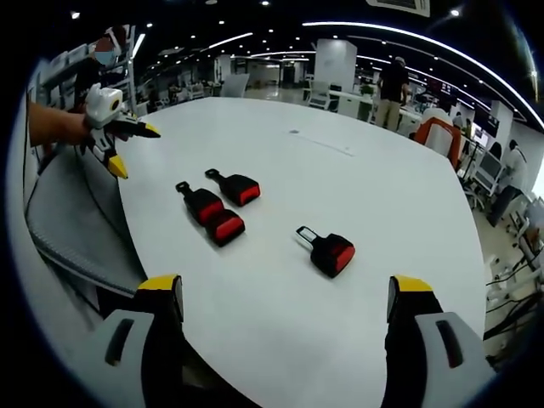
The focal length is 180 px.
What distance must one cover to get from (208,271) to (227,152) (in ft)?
1.331

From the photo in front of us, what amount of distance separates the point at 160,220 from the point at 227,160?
0.269m

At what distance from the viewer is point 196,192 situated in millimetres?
319

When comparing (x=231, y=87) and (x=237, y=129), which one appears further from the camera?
(x=231, y=87)

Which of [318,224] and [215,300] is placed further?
[318,224]

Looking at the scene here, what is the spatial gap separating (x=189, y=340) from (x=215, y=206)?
0.210m

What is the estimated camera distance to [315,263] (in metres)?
0.242

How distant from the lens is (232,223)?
262 mm

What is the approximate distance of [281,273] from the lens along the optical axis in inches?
9.29

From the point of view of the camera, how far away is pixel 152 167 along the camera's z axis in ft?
1.499

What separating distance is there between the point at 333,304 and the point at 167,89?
6.255 metres

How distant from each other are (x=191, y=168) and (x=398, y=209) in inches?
21.45

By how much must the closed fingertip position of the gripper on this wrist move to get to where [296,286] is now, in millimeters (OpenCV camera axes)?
(22, 47, 94)

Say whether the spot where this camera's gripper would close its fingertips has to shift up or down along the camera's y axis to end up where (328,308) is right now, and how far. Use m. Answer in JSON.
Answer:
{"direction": "down", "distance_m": 0.071}

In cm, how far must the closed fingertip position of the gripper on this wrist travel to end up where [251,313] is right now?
9.9

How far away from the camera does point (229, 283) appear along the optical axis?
0.217 meters

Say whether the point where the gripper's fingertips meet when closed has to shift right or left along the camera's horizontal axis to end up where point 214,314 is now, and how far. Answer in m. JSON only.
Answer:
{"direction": "left", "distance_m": 0.079}

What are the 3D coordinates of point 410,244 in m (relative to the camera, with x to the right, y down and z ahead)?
(0.263, 0.079, 0.277)

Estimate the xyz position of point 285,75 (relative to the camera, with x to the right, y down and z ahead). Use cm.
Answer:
(33.9, -498.2, 568.8)

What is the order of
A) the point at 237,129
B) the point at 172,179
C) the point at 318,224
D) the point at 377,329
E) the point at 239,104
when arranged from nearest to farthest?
the point at 377,329 < the point at 318,224 < the point at 172,179 < the point at 237,129 < the point at 239,104

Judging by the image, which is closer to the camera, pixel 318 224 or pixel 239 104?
pixel 318 224

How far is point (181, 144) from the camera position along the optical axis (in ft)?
1.963

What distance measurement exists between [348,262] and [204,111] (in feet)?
4.325

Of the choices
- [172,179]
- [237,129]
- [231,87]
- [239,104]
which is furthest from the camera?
[231,87]

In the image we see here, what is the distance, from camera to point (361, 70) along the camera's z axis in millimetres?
4031

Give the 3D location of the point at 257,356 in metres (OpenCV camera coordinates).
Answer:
(-0.021, 0.166, 0.144)

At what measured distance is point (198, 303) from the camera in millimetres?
189
